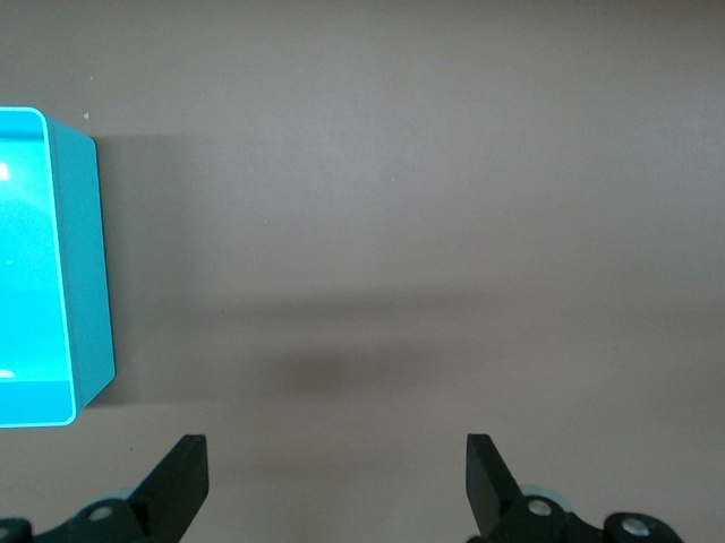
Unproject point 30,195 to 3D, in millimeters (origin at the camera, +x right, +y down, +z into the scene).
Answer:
(-401, -97, 518)

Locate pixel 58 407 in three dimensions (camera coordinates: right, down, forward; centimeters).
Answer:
(-34.9, 14.9, 49.4)

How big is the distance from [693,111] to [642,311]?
0.855ft

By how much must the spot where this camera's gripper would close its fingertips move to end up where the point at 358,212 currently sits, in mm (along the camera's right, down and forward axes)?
(1, -142, 380)

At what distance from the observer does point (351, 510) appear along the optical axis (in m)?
0.611

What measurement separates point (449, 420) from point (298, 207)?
347 mm

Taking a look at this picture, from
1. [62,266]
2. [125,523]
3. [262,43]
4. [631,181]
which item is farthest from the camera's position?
[631,181]

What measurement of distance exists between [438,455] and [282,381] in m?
0.239

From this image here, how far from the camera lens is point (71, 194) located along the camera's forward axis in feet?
1.509

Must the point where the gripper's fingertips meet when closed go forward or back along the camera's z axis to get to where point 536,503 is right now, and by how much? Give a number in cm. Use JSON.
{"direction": "back", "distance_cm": 6.1}

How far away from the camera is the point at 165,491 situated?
11.9cm

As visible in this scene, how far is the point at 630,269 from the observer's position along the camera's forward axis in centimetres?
57.5

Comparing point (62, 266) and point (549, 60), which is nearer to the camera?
point (62, 266)

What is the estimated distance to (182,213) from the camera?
532mm

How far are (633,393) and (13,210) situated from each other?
2.738ft

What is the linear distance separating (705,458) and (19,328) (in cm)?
94.7

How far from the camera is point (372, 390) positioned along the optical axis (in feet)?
1.914

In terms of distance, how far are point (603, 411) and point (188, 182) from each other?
0.627m

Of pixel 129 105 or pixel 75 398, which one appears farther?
pixel 129 105

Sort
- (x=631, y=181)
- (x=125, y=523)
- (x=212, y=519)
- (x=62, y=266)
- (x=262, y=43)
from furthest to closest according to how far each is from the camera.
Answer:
(x=212, y=519) > (x=631, y=181) > (x=262, y=43) > (x=62, y=266) > (x=125, y=523)

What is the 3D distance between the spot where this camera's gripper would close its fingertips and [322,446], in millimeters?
463

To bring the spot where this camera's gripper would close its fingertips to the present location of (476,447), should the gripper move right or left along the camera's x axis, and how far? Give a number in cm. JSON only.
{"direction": "right", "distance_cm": 4.5}

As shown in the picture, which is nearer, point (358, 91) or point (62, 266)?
point (62, 266)

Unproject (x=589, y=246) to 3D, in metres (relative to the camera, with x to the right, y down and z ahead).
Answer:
(0.290, -0.040, 0.567)

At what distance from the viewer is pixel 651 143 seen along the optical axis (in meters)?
0.549

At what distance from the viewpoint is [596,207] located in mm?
559

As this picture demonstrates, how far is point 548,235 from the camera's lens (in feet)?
1.843
